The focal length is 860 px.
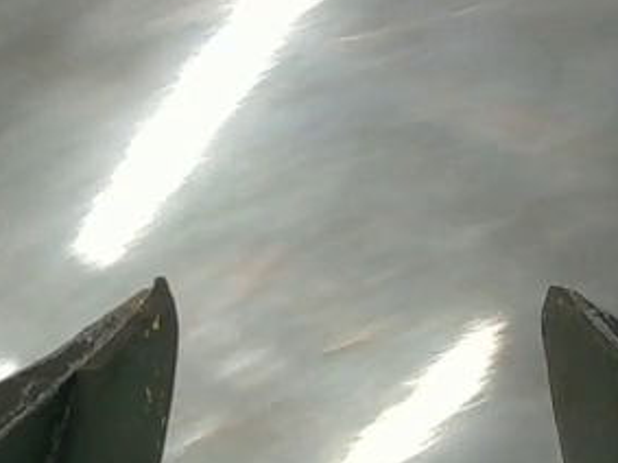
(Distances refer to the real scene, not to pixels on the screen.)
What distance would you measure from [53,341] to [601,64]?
0.167 m

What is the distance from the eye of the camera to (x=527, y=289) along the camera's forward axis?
202 millimetres

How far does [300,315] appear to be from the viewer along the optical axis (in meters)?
0.223

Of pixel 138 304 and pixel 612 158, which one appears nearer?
pixel 138 304

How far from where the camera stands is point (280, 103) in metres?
0.212

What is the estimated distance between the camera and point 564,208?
0.195m

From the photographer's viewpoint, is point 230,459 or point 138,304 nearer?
point 138,304

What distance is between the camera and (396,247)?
21.1 centimetres

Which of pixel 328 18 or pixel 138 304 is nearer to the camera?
pixel 138 304

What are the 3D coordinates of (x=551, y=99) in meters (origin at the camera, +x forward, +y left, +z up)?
(0.191, -0.055, 0.030)

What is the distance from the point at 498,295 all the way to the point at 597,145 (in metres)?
0.043

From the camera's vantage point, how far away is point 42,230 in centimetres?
24.3

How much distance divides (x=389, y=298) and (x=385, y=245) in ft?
0.044

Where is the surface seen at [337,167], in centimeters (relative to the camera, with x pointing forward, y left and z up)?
(21.1, -0.7, 1.6)

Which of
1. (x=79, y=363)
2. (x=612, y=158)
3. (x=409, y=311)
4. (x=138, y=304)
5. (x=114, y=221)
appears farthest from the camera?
(x=114, y=221)

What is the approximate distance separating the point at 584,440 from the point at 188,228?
0.131m

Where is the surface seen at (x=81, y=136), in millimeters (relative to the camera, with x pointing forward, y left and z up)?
(233, 60, 26)

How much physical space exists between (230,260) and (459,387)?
0.067 meters

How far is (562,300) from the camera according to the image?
0.454 feet

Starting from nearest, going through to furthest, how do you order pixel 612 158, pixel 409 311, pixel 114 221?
pixel 612 158, pixel 409 311, pixel 114 221

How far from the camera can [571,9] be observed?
0.185m

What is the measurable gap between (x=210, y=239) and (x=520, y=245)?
0.080m

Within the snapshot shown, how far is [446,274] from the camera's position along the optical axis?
20.8 centimetres
